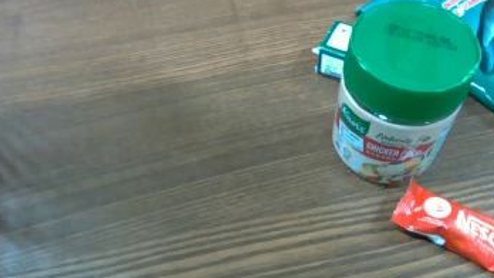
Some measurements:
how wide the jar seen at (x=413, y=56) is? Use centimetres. 6.0 cm.
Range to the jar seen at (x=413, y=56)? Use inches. 8.8 in.
